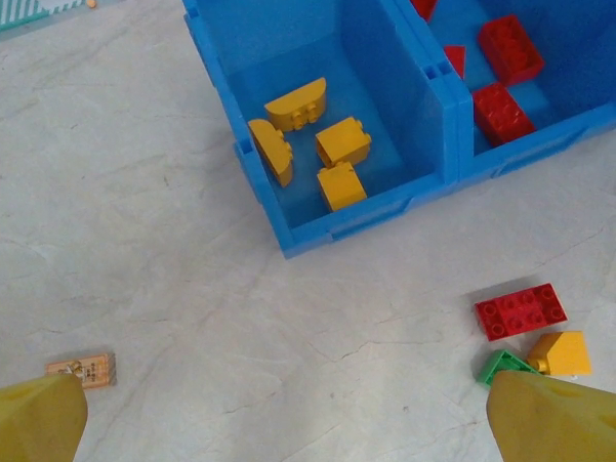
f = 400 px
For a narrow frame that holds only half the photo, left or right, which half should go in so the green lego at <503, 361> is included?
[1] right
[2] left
1
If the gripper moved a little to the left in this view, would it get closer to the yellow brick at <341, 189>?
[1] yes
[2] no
2
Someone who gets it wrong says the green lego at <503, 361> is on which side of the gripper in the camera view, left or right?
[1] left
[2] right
1
